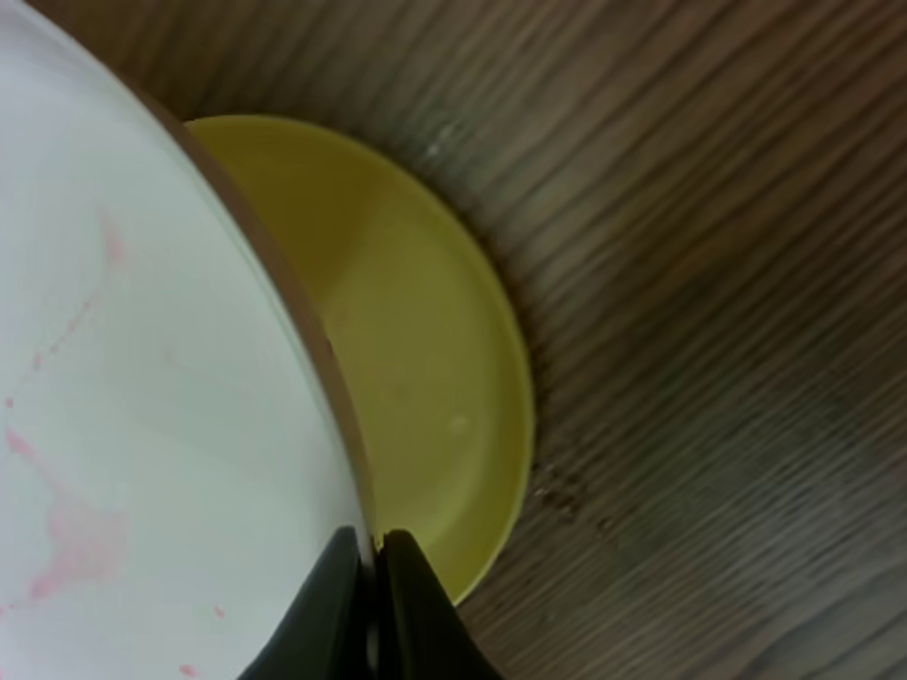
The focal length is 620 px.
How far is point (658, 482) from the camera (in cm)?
18.0
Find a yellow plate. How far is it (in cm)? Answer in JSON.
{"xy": [390, 267], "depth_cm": 18.4}
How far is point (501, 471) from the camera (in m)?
0.186
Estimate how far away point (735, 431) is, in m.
0.172
